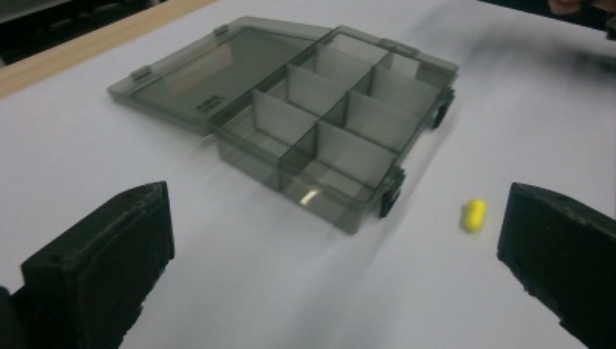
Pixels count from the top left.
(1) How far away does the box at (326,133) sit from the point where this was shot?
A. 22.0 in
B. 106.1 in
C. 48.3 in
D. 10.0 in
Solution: D. 10.0 in
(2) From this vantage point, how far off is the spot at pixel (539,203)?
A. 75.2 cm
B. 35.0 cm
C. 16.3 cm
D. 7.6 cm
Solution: D. 7.6 cm
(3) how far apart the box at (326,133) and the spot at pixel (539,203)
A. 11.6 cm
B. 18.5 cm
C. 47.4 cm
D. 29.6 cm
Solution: B. 18.5 cm
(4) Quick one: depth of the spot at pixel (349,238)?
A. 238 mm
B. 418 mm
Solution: A. 238 mm
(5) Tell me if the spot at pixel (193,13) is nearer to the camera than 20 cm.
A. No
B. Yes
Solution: A. No
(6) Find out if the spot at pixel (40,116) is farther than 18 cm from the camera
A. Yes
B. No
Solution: A. Yes
